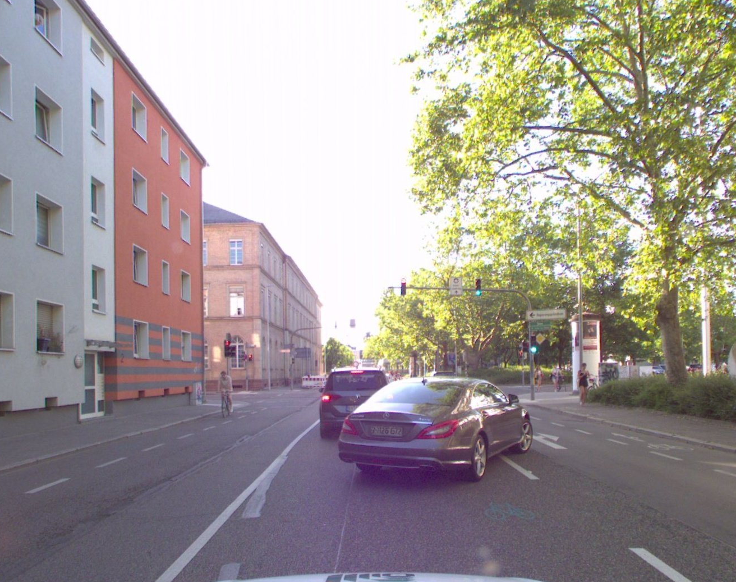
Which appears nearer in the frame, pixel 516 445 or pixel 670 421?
pixel 516 445

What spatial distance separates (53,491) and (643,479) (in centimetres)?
812

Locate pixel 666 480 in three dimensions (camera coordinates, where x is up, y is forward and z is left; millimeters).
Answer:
(-2545, 7159, -4049)

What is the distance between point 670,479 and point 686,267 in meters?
13.7

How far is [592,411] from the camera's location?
59.1 ft

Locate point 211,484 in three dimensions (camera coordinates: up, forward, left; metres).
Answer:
(-2.68, 7.32, 2.21)

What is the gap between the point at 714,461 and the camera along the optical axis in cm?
879

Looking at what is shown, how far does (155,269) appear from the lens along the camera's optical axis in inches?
863

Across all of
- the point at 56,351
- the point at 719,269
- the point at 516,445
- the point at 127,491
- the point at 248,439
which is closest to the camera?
the point at 127,491

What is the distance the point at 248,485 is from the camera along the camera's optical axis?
724 cm

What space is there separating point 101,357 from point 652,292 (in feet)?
59.8

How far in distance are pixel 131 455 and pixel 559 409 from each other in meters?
14.8

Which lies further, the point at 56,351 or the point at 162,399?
the point at 162,399

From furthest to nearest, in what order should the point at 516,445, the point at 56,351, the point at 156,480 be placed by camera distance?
the point at 56,351, the point at 516,445, the point at 156,480

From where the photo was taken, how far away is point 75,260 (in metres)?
16.0

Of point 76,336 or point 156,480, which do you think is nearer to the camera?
point 156,480

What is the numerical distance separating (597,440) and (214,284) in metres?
38.0

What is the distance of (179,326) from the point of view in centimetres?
2427

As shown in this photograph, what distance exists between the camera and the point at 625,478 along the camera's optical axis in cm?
734

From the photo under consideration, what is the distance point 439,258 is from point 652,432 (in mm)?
38602

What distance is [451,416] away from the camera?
6724 millimetres

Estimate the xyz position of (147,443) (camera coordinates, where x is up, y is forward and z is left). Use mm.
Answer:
(-3467, 12097, 5106)

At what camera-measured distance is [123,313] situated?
18792mm
